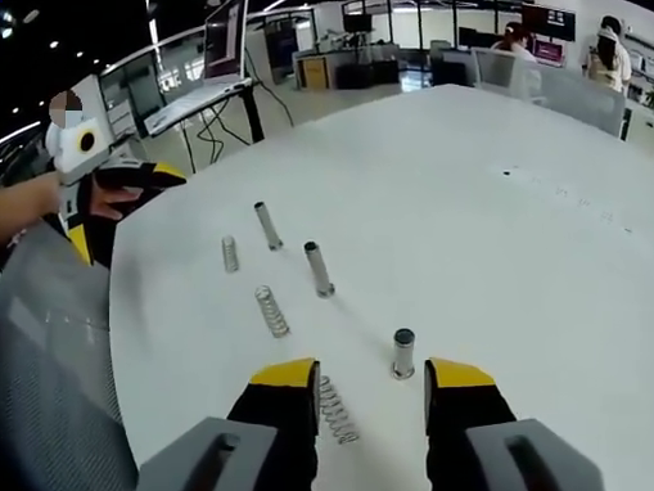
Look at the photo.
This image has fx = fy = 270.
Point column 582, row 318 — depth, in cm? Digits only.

15.5

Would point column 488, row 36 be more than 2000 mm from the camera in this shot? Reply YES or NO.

YES

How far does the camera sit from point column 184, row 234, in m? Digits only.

0.374

